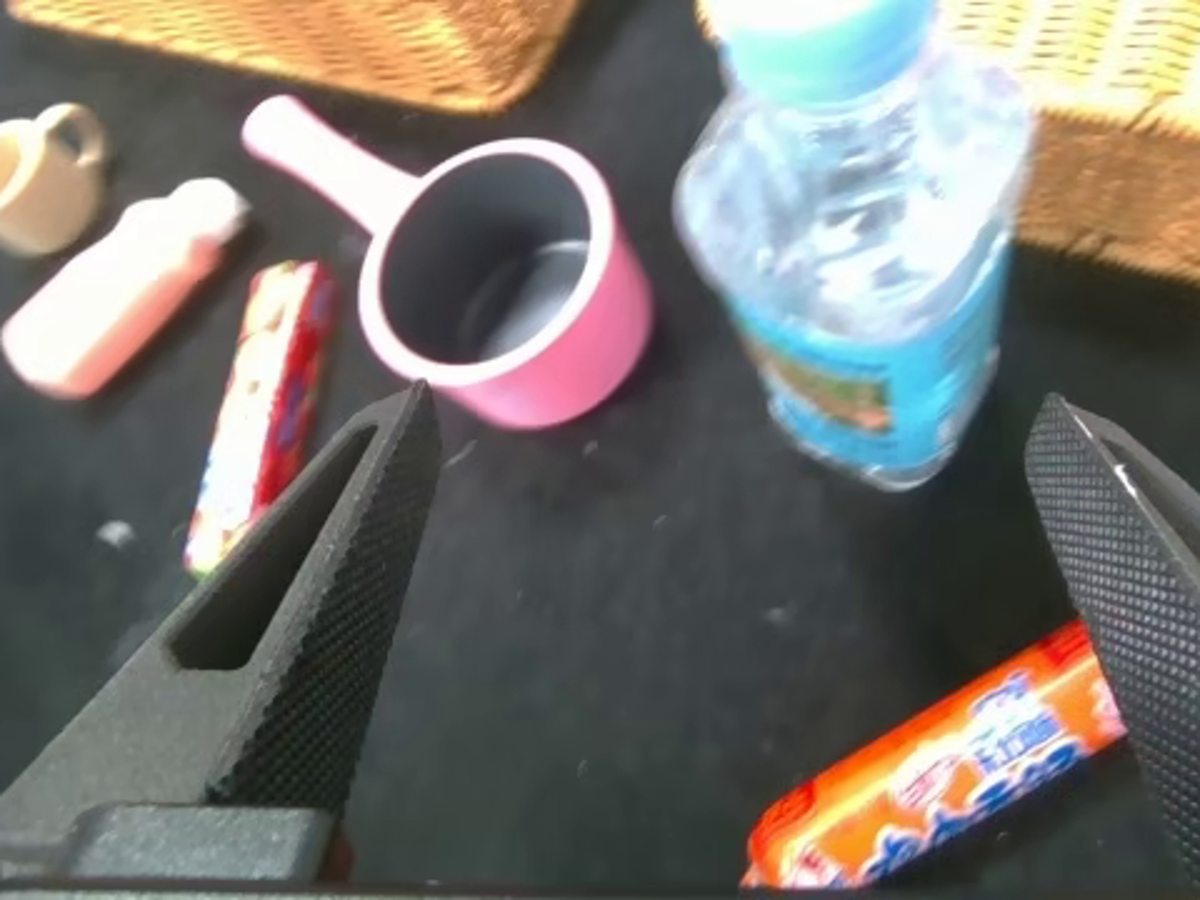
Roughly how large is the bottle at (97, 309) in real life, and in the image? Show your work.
True size ≈ 12.2 cm
Edges: (26, 381), (224, 183)
Size in pixels = √((224 - 26)² + (381 - 183)²) = 280 px
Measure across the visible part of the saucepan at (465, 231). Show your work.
True size ≈ 8.8 cm
Edges: (360, 297), (583, 158)
Size in pixels = √((583 - 360)² + (297 - 158)²) = 263 px
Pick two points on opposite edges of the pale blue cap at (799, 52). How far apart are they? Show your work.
True size ≈ 2.8 cm
Edges: (723, 52), (921, 52)
Size in pixels = 921 - 723 = 198 px
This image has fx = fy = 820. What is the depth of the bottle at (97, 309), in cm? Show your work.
Depth = focal length · true size / size in pixels = 820 · 12.2 / 280 = 35.7 cm
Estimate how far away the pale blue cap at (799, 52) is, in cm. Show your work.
Depth = focal length · true size / size in pixels = 820 · 2.8 / 198 = 11.6 cm
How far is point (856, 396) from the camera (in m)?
0.18
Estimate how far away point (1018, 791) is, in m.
0.20
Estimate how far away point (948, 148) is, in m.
0.13
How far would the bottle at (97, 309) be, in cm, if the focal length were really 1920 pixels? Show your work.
Depth = focal length · true size / size in pixels = 1920 · 12.2 / 280 = 83.7 cm
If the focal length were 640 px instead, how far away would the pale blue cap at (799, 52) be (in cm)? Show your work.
Depth = focal length · true size / size in pixels = 640 · 2.8 / 198 = 9.1 cm
